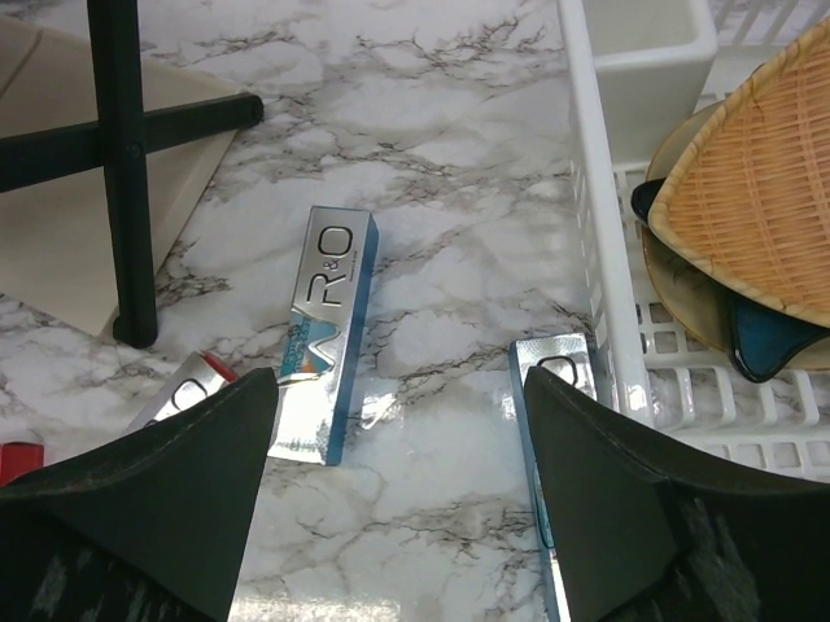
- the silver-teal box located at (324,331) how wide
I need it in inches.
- 2.1 in
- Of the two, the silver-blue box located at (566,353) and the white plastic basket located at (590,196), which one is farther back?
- The silver-blue box
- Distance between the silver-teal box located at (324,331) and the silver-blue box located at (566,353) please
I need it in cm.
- 16.6 cm
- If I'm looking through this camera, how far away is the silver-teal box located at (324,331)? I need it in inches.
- 14.2 in
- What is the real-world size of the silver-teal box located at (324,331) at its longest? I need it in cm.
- 18.4 cm
